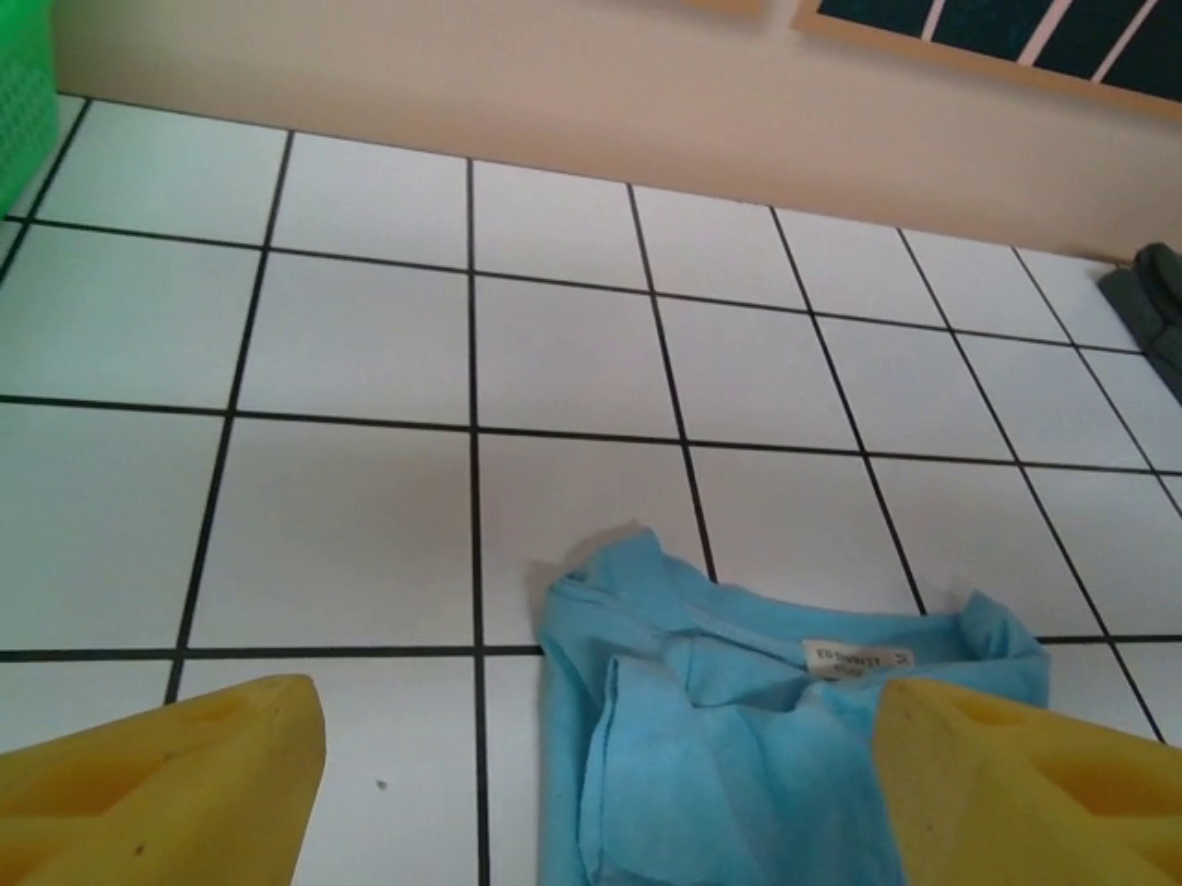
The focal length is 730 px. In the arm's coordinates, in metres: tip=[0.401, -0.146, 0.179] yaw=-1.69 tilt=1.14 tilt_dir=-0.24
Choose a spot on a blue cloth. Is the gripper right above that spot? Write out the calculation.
Blue cloth: at (704, 765)
Spot straight below the gripper: (447, 883)
Gap right in the image ≈ 0.078 m
Gap up in the image ≈ 0.035 m
Image right, in the arm's axes = (cos(yaw), sin(yaw)) = (cos(-1.69), sin(-1.69)) = (-0.119, -0.993)
Image up, in the arm's axes = (-sin(yaw), cos(yaw)) = (0.993, -0.119)
Move = gap right × image right + gap up × image up = 0.078 × (-0.119, -0.993) + 0.035 × (0.993, -0.119) = (0.025, -0.082) m
Goal = tip + move = (0.401, -0.146) + (0.025, -0.082) = (0.426, -0.228) m
Distance to move = √(0.025² + (-0.082)²) = 0.086 m
Lined up (within 0.02 m)? 0.086 ≥ 0.02, so no
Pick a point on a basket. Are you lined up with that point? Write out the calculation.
Basket: at (30, 139)
Spot straight below the gripper: (447, 883)
Gap right in the image ≈ -0.222 m
Gap up in the image ≈ 0.272 m
Image right, in the arm's axes = (cos(yaw), sin(yaw)) = (cos(-1.69), sin(-1.69)) = (-0.119, -0.993)
Image up, in the arm's axes = (-sin(yaw), cos(yaw)) = (0.993, -0.119)
Move = gap right × image right + gap up × image up = -0.222 × (-0.119, -0.993) + 0.272 × (0.993, -0.119) = (0.297, 0.188) m
Goal = tip + move = (0.401, -0.146) + (0.297, 0.188) = (0.698, 0.042) m
Distance to move = √(0.297² + 0.188²) = 0.352 m
Lined up (within 0.02 m)? 0.352 ≥ 0.02, so no
